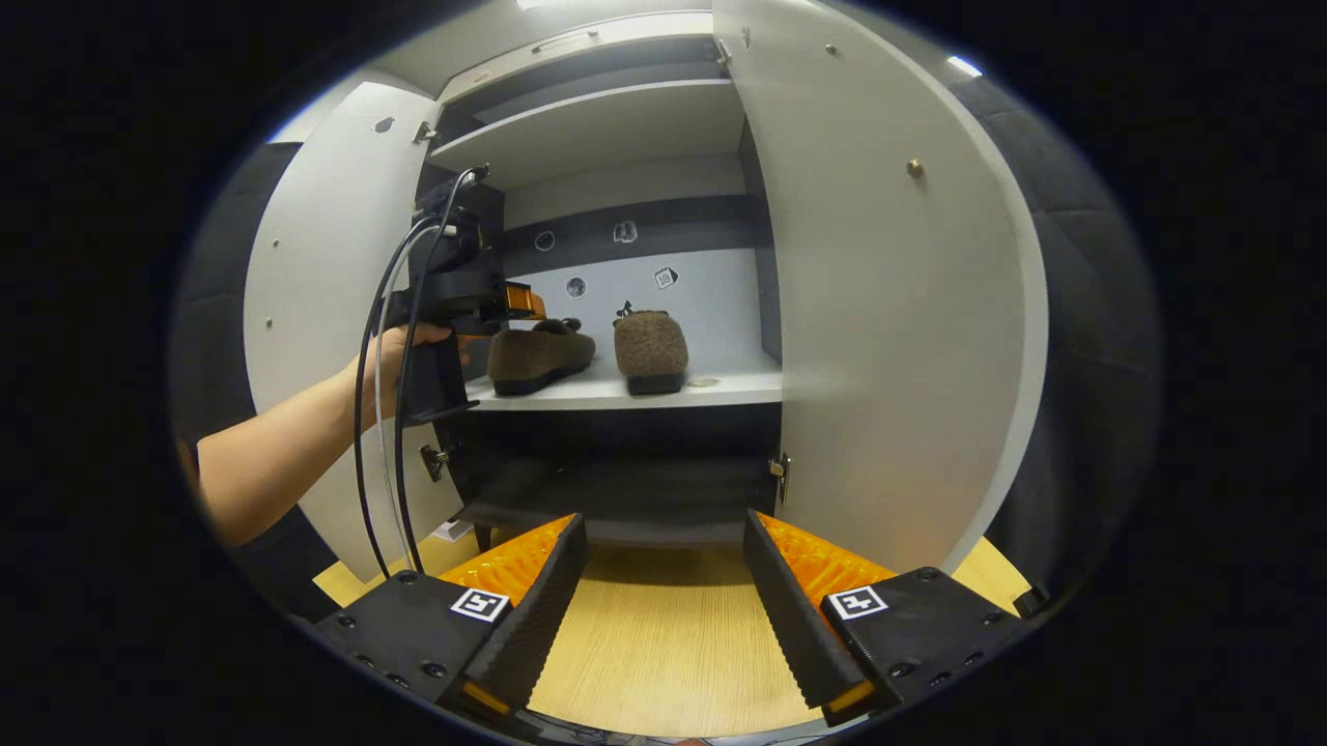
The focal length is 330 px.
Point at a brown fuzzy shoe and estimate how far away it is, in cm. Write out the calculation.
Pixel: (647, 333)
Edges: (615, 353), (687, 350)
Size in pixels = √((687 - 615)² + (353 - 350)²) = 72 px
Actual size ≈ 7.2 cm
Distance from the camera = focal length · actual size / size in pixels = 330 · 7.2 / 72 = 33.0 cm
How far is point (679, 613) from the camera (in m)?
0.33
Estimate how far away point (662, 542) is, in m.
0.34
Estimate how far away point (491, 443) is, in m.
0.52
